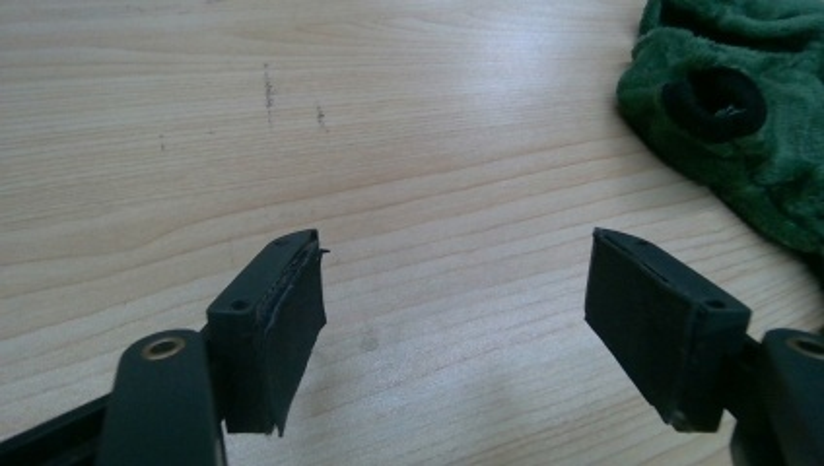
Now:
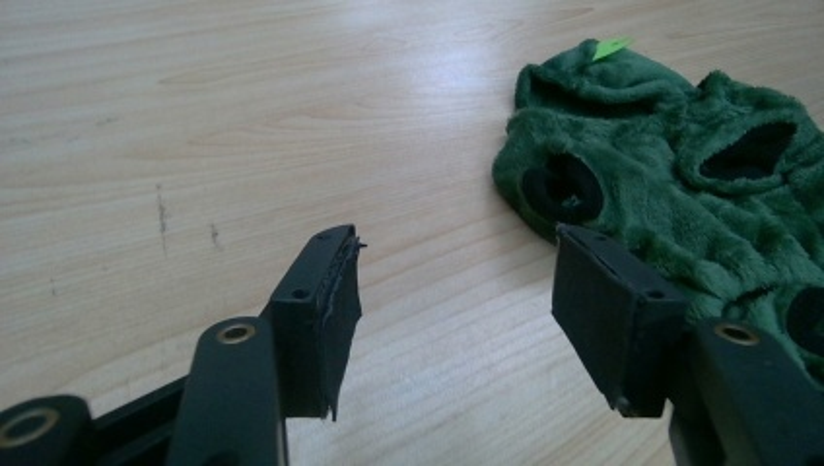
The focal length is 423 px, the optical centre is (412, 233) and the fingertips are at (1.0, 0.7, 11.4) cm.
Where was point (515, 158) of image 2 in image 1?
[647, 76]
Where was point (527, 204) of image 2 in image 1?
[666, 118]
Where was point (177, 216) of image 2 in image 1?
[284, 94]
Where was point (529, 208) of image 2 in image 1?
[667, 122]
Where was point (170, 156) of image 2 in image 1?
[277, 39]
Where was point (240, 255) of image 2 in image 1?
[345, 138]
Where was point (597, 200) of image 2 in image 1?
[761, 112]
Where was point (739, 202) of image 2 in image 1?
out of view
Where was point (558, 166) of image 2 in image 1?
[705, 80]
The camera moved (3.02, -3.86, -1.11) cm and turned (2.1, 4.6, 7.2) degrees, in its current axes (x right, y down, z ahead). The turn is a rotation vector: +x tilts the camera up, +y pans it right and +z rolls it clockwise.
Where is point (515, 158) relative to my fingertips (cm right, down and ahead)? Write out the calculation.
Match in image 1: (647, 76)
Lens distortion: small
Corrected for the turn = (647, 76) rotated by (-2.1, -4.6, -7.2) degrees = (583, 74)
Shift in y = 74 - 158 = -84 px
Pixels from centre = 74 - 233 = -159 px
Depth = (focal length × move down - pixels from centre × move ahead) / shift = (423 × (-3.86) - (-159) × (-1.11)) / (-84) = (-1632.78 - 176.49) / (-84) = -1809.27 / (-84) = 21.5 cm
Right of the camera = (x - centre x) × depth / focal length = (515 - 412) × 21.5 / 423 = 5.2 cm
Down from the camera = (y - centre y) × depth / focal length = (158 - 233) × 21.5 / 423 = -3.8 cm
From the fingertips = (right, down, depth) - fingertips = (5.2, -3.8, 21.5) - (1.0, 0.7, 11.4) = (4.2, -4.5, 10.1) cm
Between the fingers? no
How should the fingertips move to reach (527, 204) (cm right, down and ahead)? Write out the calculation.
Match in image 1: (666, 118)
Lens distortion: small
Corrected for the turn = (666, 118) rotated by (-2.1, -4.6, -7.2) degrees = (605, 112)
Shift in y = 112 - 204 = -92 px
Pixels from centre = 112 - 233 = -121 px
Depth = (focal length × move down - pixels from centre × move ahead) / shift = (423 × (-3.86) - (-121) × (-1.11)) / (-92) = (-1632.78 - 134.31) / (-92) = -1767.09 / (-92) = 19.2 cm
Right of the camera = (x - centre x) × depth / focal length = (527 - 412) × 19.2 / 423 = 5.2 cm
Down from the camera = (y - centre y) × depth / focal length = (204 - 233) × 19.2 / 423 = -1.3 cm
From the fingertips = (right, down, depth) - fingertips = (5.2, -1.3, 19.2) - (1.0, 0.7, 11.4) = (4.2, -2.0, 7.8) cm
Between the fingers? no
